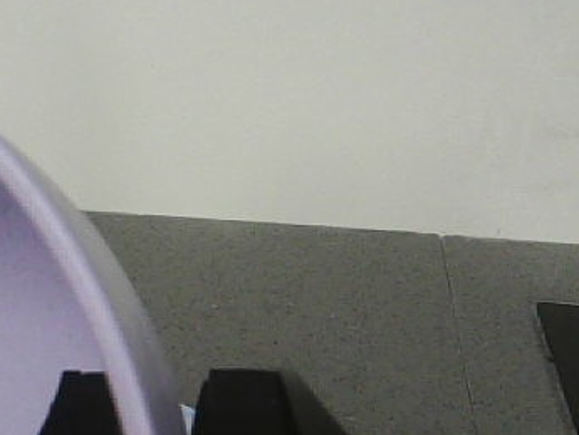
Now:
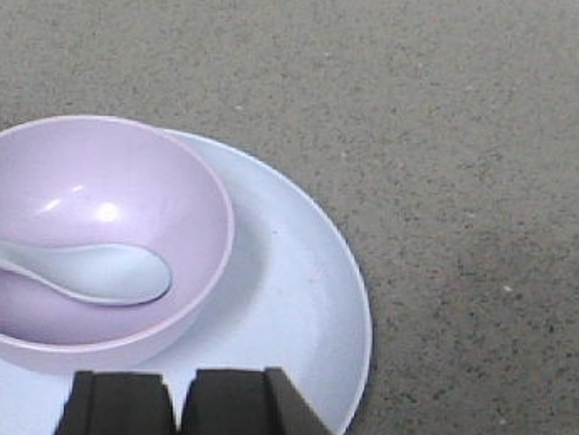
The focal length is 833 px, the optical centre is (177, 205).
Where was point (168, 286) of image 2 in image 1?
out of view
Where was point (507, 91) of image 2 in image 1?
[363, 314]
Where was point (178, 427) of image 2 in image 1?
on the gripper
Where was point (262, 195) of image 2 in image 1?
hidden
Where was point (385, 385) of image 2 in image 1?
out of view
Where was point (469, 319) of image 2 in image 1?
out of view
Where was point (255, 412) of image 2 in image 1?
on the gripper
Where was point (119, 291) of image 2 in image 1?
out of view
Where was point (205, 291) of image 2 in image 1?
out of view
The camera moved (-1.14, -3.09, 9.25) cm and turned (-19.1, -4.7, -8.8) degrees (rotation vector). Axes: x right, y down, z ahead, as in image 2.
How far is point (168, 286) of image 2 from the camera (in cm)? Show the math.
In image 1: out of view, so can't triangulate
Depth ≈ 38.3 cm
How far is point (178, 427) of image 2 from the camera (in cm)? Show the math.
In image 1: it moves with the camera, so can't triangulate
Depth ≈ 10.4 cm
